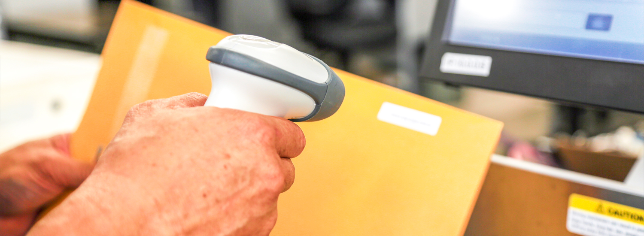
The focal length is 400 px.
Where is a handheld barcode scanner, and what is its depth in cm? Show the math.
Location: (271, 80)
Opposite edges: (206, 58), (342, 98)
Apparent size = √((342 - 206)² + (98 - 58)²) = 142 px
Real size ≈ 10.5 cm
Depth = focal length × real size / apparent size = 400 × 10.5 / 142 = 29.6 cm
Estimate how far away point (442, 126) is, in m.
0.383
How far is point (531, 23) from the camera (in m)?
0.391
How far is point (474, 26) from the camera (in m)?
0.418
